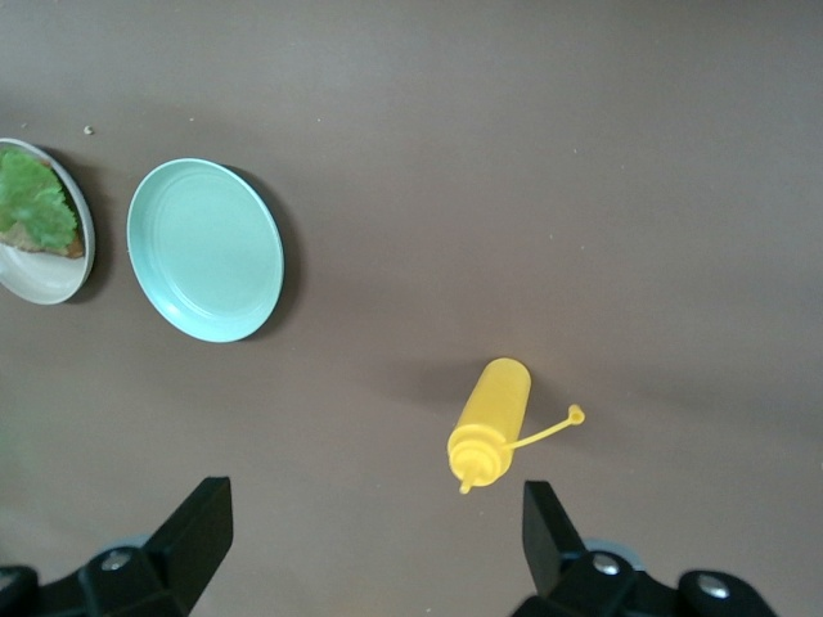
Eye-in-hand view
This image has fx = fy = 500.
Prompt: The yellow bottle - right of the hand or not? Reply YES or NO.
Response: YES

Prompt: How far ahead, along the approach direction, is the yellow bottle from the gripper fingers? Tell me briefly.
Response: Looks like 0.182 m.

